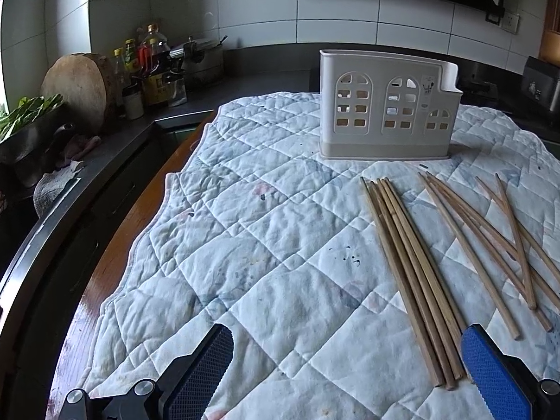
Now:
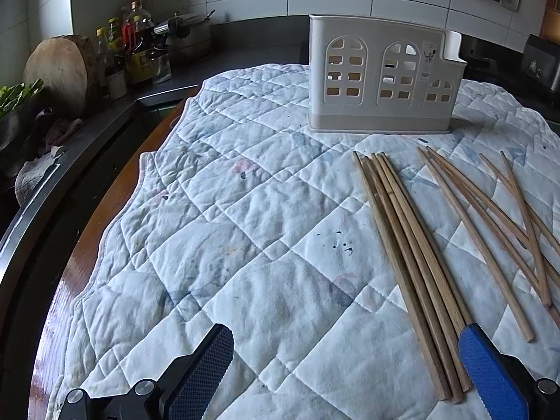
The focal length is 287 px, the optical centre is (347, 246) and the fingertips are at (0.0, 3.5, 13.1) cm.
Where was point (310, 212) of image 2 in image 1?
[323, 230]
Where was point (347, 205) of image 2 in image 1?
[355, 224]
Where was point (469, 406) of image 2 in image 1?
[461, 392]
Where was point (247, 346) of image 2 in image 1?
[269, 339]
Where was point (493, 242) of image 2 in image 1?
[484, 255]
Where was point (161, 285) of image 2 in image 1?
[191, 289]
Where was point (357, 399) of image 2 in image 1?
[363, 384]
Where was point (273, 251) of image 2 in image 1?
[291, 262]
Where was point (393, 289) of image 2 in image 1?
[394, 294]
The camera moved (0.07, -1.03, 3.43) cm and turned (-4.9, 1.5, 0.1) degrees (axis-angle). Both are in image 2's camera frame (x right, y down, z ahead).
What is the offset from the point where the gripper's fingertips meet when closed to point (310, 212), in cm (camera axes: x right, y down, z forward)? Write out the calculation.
Match in image 1: (323, 230)
Lens distortion: small
Without the rotation = (323, 230) rotated by (4.9, -1.5, -0.1) degrees = (315, 205)
Disparity in y = 205 − 212 = -7 px, too small to triangulate
Depth ≈ 23.4 cm
Right of the camera = (x − centre x) × depth / focal length = (310 − 347) × 23.4 / 287 = -3.0 cm
Down from the camera = (y − centre y) × depth / focal length = (212 − 246) × 23.4 / 287 = -2.8 cm
Offset = (right, down, depth) − fingertips = (-3.0, -2.8, 23.4) − (0.0, 3.5, 13.1) = (-3.0, -6.3, 10.3) cm
Between the fingers? no
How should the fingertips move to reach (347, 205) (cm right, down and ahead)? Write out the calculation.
Match in image 1: (355, 224)
Lens distortion: small
Without the rotation = (355, 224) rotated by (4.9, -1.5, -0.1) degrees = (347, 199)
Disparity in y = 199 − 205 = -6 px, too small to triangulate
Depth ≈ 24.3 cm
Right of the camera = (x − centre x) × depth / focal length = (347 − 347) × 24.3 / 287 = 0.0 cm
Down from the camera = (y − centre y) × depth / focal length = (205 − 246) × 24.3 / 287 = -3.5 cm
Offset = (right, down, depth) − fingertips = (0.0, -3.5, 24.3) − (0.0, 3.5, 13.1) = (0.0, -7.0, 11.2) cm
Between the fingers? no
